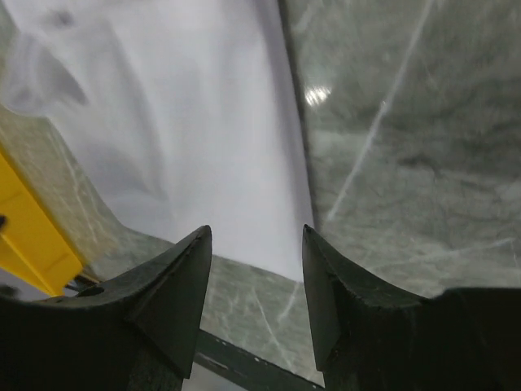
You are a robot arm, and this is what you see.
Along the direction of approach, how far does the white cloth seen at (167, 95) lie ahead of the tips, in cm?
8.8
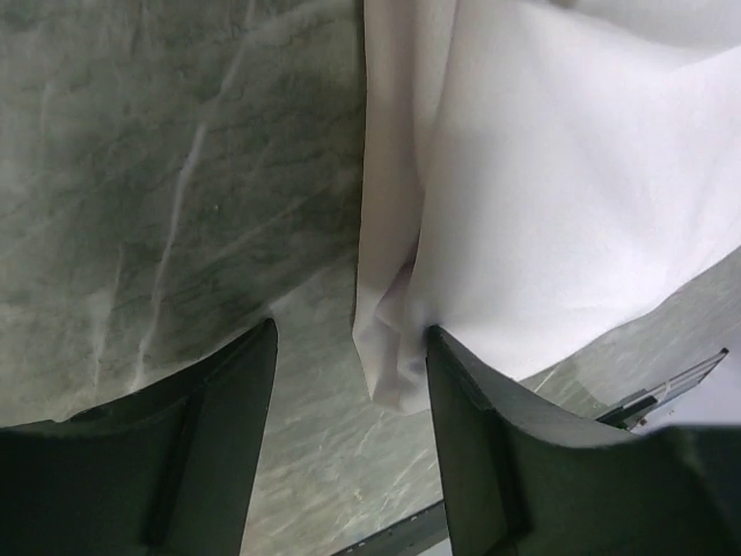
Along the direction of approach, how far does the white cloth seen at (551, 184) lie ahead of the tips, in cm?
3.2
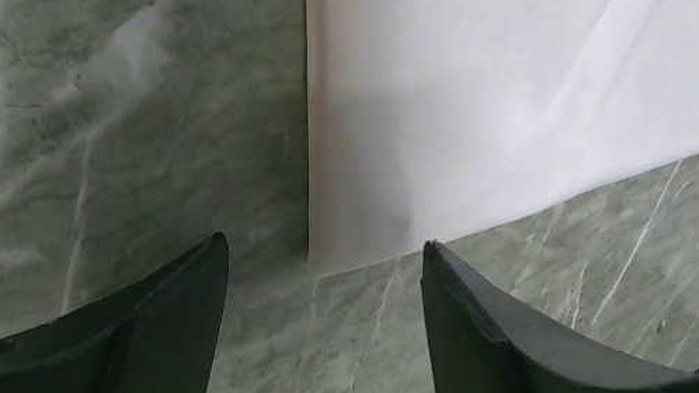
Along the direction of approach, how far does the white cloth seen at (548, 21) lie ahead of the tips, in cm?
6.7
